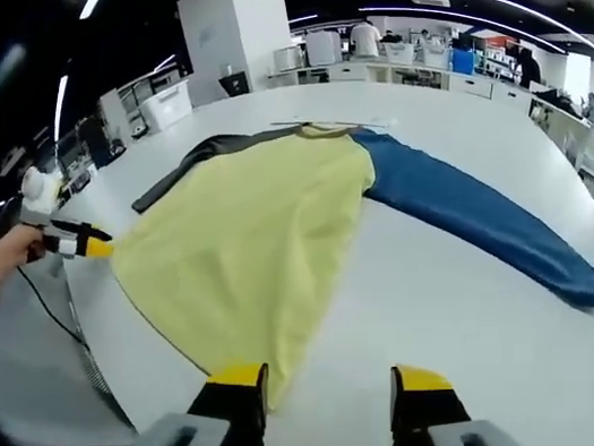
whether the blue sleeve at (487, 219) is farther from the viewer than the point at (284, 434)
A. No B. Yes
B. Yes
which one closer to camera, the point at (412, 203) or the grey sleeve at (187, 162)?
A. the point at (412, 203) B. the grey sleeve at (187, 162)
A. the point at (412, 203)
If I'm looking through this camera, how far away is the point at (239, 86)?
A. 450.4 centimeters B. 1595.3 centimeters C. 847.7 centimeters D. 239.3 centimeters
D. 239.3 centimeters
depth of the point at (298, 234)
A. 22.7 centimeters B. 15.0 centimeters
A. 22.7 centimeters
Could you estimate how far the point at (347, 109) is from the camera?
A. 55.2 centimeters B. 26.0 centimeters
A. 55.2 centimeters
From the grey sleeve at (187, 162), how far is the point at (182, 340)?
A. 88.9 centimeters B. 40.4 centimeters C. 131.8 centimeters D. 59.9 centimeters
B. 40.4 centimeters
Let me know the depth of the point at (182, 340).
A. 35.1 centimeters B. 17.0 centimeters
B. 17.0 centimeters
